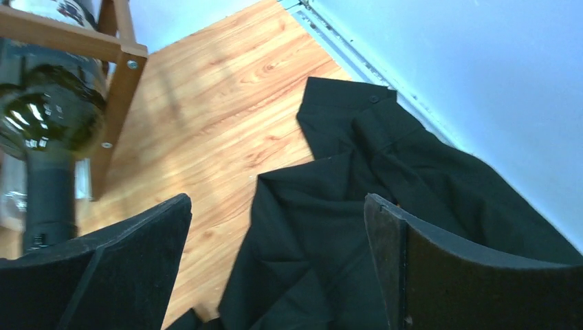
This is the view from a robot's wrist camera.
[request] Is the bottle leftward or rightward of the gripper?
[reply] left
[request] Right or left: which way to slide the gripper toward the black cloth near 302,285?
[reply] right
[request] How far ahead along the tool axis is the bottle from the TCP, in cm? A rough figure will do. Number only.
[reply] 11
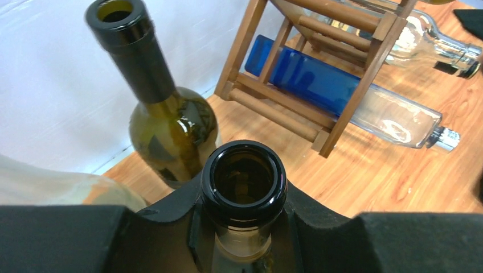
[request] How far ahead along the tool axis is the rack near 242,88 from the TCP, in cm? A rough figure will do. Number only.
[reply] 13
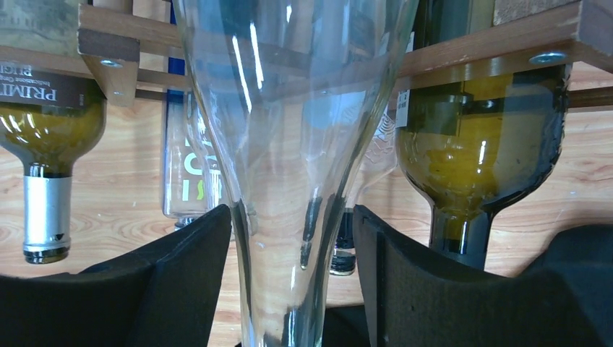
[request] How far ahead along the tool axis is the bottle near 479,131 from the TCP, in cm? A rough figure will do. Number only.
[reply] 2
